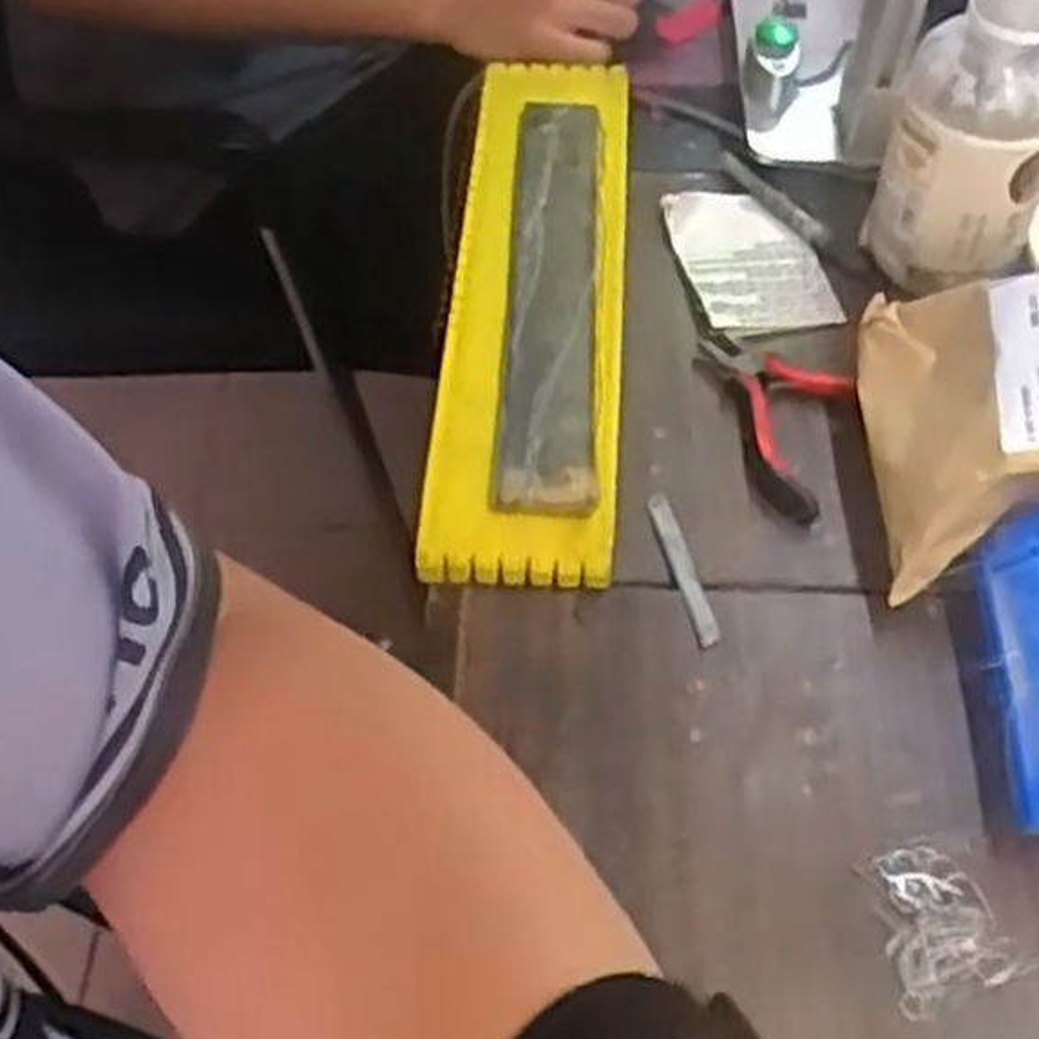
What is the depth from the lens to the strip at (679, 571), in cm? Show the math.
Opposite edges: (652, 493), (713, 648)
Real span across the view ≈ 6.9 cm
Apparent span = √((713 - 652)² + (648 - 493)²) = 167 px
Focal length ≈ 1310 px
Depth = focal length · real span / apparent span = 1310 · 6.9 / 167 = 54.1 cm
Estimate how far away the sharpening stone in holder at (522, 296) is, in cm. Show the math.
Opposite edges: (535, 67), (515, 586)
Real span across the view ≈ 25.4 cm
Apparent span = √((535 - 515)² + (586 - 67)²) = 519 px
Depth = focal length · real span / apparent span = 1310 · 25.4 / 519 = 64.1 cm
